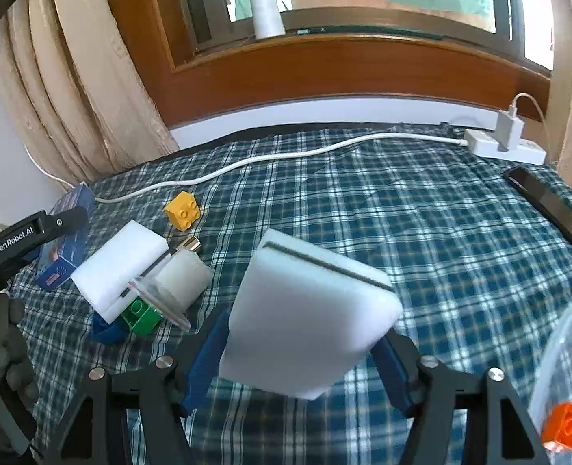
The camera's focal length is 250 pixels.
how far is it the surface at column 183, row 103 to the surface at column 123, row 266
a: 1.503 metres
b: 0.928 metres
c: 0.354 metres
d: 0.573 metres

c

For the log: distance between the surface at column 144, row 287 and the surface at column 400, row 372?
a: 0.264 metres
b: 0.188 metres

b

How far away does the surface at column 400, row 372 sit from the point where this was shot?
a: 0.038 metres
b: 0.120 metres
c: 0.068 metres
d: 0.022 metres

c

I want the one farther from the camera, the surface at column 501, row 194 or the surface at column 137, row 126.
a: the surface at column 501, row 194
b: the surface at column 137, row 126

b

Less than 0.4 metres from the camera: is that where the surface at column 123, row 266 is?
a: No
b: Yes

b

The surface at column 144, row 287 is how far from the camera?
a: 0.085 metres
b: 0.177 metres
c: 0.370 metres

b

Do you think the surface at column 267, row 207 or the surface at column 183, row 103 is closer to the camera?
a: the surface at column 267, row 207
b: the surface at column 183, row 103

a

For the log: distance between the surface at column 137, row 126 and the surface at column 501, row 194?
a: 0.403 metres
b: 0.587 metres

b

